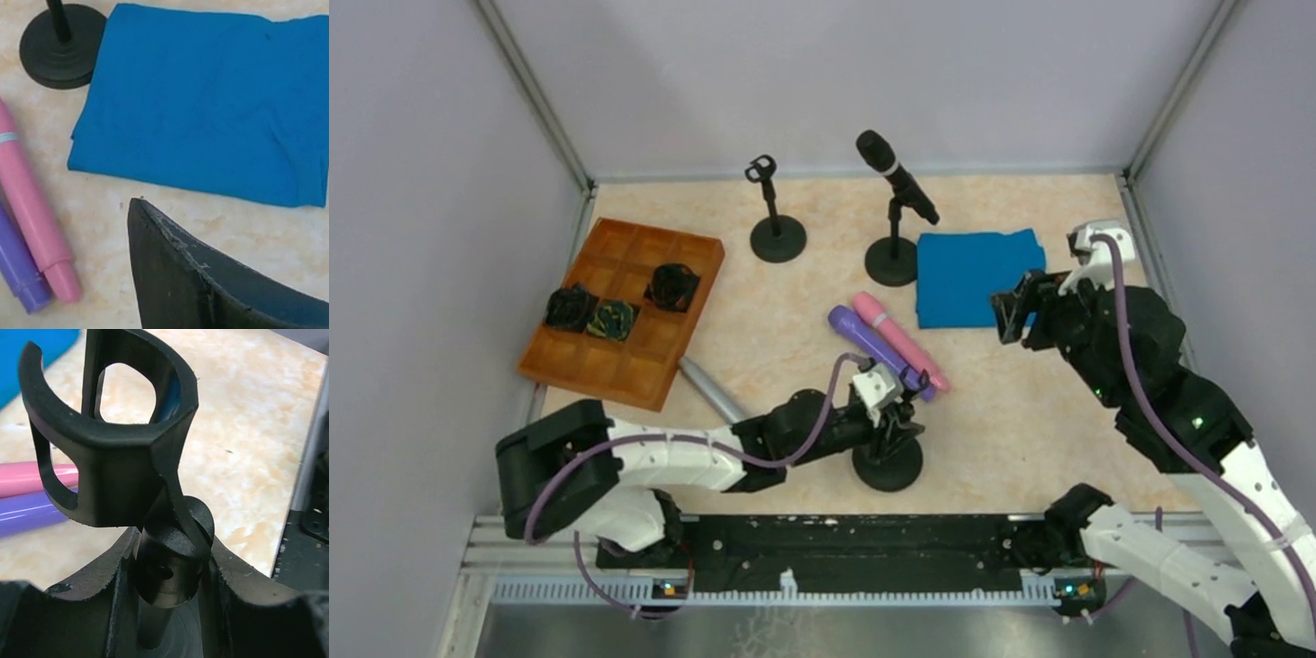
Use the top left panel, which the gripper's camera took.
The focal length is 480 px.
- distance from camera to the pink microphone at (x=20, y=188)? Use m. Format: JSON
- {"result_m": 0.447}
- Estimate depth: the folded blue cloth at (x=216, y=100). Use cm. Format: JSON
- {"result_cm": 50.6}
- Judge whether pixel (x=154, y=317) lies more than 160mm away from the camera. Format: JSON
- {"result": false}
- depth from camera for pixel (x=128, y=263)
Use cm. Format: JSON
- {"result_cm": 45.8}
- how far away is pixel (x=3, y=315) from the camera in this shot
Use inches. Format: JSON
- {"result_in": 17.1}
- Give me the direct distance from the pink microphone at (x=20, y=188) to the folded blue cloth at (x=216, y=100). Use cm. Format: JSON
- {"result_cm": 21.5}
